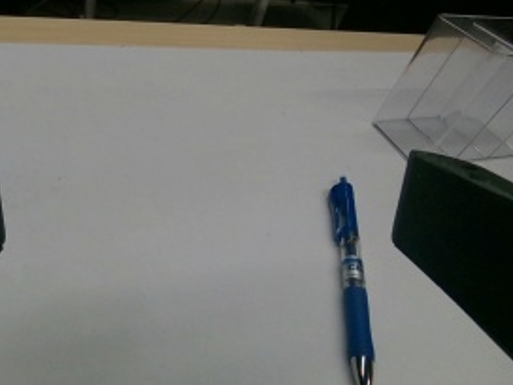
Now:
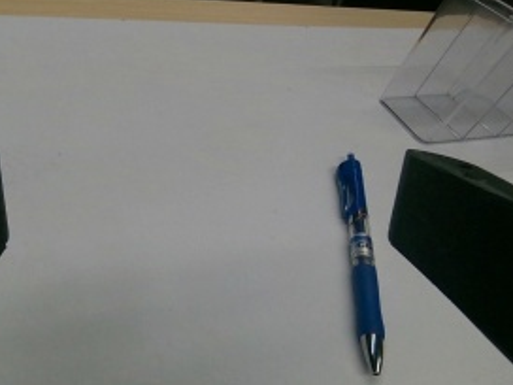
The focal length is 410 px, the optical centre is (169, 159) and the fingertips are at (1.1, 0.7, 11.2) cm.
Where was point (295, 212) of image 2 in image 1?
[287, 234]
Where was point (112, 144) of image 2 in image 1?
[109, 168]
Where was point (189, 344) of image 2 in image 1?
[182, 364]
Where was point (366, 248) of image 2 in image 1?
[357, 270]
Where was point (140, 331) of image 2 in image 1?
[133, 350]
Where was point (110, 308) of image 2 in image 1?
[104, 327]
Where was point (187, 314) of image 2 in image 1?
[180, 334]
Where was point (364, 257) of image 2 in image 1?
[355, 280]
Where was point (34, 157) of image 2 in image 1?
[34, 181]
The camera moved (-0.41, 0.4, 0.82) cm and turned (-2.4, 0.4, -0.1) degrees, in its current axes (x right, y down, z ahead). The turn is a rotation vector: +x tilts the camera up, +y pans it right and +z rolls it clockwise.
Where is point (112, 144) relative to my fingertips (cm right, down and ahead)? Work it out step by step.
In image 1: (109, 168)
Lens distortion: small
Corrected for the turn = (109, 168) rotated by (2.4, -0.4, 0.1) degrees = (106, 151)
Shift in y = 151 - 144 = 7 px, too small to triangulate
Depth ≈ 25.8 cm
Right of the camera = (x - centre x) · depth / focal length = (112 - 169) · 25.8 / 410 = -3.6 cm
Down from the camera = (y - centre y) · depth / focal length = (144 - 159) · 25.8 / 410 = -0.9 cm
Offset = (right, down, depth) - fingertips = (-3.6, -0.9, 25.8) - (1.1, 0.7, 11.2) = (-4.7, -1.6, 14.6) cm
Would the fingertips close on that exact spot? no
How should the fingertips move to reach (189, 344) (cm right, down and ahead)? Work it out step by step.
In image 1: (182, 364)
Lens distortion: small
Corrected for the turn = (182, 364) rotated by (2.4, -0.4, 0.1) degrees = (179, 343)
Shift in x = 179 - 189 = -10 px
Pixels from centre = 179 - 169 = 10 px
Depth = (focal length · move right - pixels from centre · move ahead) / shift = (410 · (-0.41) - 10 · 0.82) / (-10) = (-168.1 - 8.2) / (-10) = -176.3 / (-10) = 17.6 cm
Right of the camera = (x - centre x) · depth / focal length = (189 - 169) · 17.6 / 410 = 0.9 cm
Down from the camera = (y - centre y) · depth / focal length = (344 - 159) · 17.6 / 410 = 7.9 cm
Offset = (right, down, depth) - fingertips = (0.9, 7.9, 17.6) - (1.1, 0.7, 11.2) = (-0.2, 7.2, 6.4) cm
Would the fingertips close on that exact spot? no
